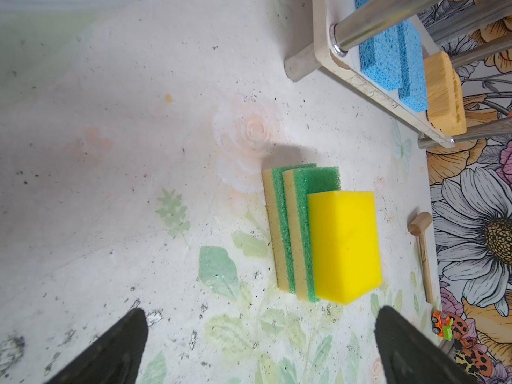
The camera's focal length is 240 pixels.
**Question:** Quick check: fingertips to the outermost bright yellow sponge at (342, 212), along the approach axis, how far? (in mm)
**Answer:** The outermost bright yellow sponge at (342, 212): 104 mm.

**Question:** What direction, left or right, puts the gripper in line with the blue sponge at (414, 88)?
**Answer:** Right.

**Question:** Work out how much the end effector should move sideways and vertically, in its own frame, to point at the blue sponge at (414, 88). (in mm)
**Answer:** Go 220 mm to the right and 56 mm up.

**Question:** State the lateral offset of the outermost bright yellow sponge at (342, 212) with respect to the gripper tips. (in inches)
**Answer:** Approximately 2.7 in to the right.

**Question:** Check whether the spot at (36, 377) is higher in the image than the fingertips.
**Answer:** No.

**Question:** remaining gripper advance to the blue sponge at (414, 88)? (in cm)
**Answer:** Around 29.5 cm forward.

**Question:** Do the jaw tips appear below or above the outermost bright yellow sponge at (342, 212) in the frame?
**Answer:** The jaw tips appear below the outermost bright yellow sponge at (342, 212) in the frame.

